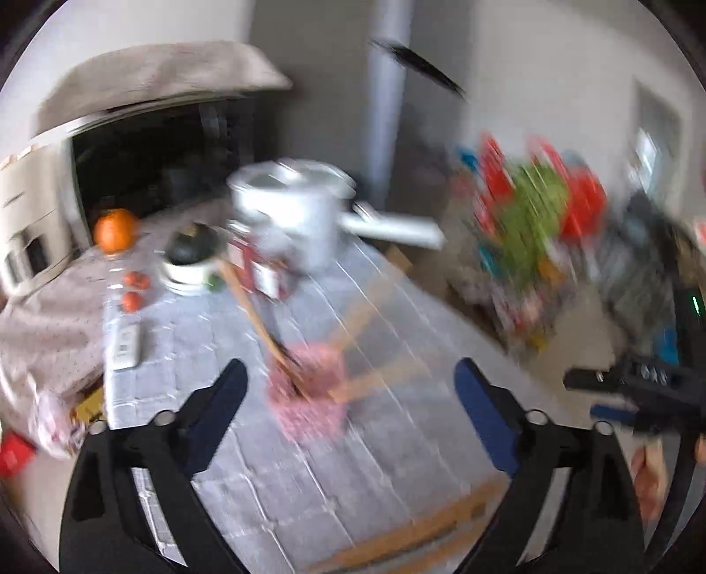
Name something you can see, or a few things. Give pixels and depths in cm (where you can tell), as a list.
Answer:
- long handle (397,229): 52.8 cm
- microwave (149,159): 38.9 cm
- grey checked tablecloth (397,441): 28.9 cm
- pink utensil basket (313,389)
- bowl (188,274): 40.9 cm

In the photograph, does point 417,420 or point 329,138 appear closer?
point 417,420

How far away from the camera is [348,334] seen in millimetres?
427

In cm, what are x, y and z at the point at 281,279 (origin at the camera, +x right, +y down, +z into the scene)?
(-11.7, -1.6, 43.1)

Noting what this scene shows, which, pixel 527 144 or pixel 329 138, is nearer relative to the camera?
pixel 329 138

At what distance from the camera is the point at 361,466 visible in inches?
10.31

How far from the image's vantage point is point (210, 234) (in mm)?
455

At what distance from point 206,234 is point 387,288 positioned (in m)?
0.36

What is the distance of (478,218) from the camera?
0.58 metres

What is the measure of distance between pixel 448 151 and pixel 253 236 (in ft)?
3.08

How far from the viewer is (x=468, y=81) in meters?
0.87

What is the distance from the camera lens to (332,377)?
1.009 ft

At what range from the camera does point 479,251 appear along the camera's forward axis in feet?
1.99

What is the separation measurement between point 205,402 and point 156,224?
2.013 ft

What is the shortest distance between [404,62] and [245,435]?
2.526 feet

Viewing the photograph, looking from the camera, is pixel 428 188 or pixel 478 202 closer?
pixel 478 202

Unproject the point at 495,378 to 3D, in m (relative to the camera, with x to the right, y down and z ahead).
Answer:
(0.221, 0.139, 0.364)

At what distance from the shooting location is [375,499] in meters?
0.23
